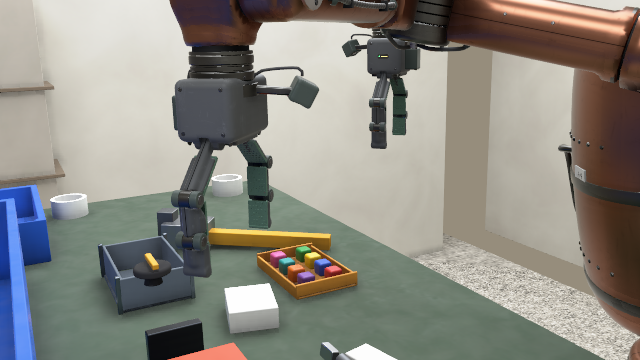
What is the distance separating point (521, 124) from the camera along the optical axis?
3.329m

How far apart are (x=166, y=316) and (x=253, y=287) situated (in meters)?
0.146

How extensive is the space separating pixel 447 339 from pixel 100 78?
75.63 inches

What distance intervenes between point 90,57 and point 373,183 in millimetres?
1464

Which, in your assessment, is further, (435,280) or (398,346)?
(435,280)

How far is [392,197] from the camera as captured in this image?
3136 mm

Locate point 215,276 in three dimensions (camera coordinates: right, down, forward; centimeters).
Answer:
(-19.5, 18.0, 112.0)

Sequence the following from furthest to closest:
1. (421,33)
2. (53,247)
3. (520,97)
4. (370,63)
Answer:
(520,97) → (53,247) → (370,63) → (421,33)

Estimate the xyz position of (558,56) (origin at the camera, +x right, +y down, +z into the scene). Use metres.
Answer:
(0.295, -0.153, 0.740)

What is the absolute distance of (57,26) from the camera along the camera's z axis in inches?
88.43

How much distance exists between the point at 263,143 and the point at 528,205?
1.589 metres

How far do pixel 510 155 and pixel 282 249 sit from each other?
2551 millimetres

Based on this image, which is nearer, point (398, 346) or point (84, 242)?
point (398, 346)

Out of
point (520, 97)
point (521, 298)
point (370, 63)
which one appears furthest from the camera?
point (520, 97)

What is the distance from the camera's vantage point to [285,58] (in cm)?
270.0

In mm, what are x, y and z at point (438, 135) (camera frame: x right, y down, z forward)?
(632, -237, 3197)

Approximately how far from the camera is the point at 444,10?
0.796m

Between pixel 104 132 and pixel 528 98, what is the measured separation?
218.9 cm

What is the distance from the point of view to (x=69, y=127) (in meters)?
2.335

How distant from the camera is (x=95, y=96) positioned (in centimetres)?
235.7

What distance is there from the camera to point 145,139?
8.139 ft

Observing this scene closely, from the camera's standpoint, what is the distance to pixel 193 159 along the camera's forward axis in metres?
0.570
